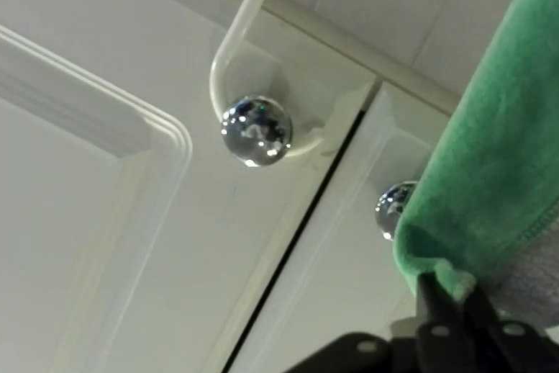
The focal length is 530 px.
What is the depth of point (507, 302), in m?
0.171
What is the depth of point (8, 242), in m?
0.264
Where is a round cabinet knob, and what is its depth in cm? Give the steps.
Position in the image: (257, 130)
Edge pixels: (234, 104), (282, 157)
Size in pixels = √((282 - 234)² + (157 - 104)²) = 72 px
Actual size ≈ 3.1 cm
Distance from the camera = focal length · actual size / size in pixels = 530 · 3.1 / 72 = 22.8 cm
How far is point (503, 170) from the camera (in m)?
0.152
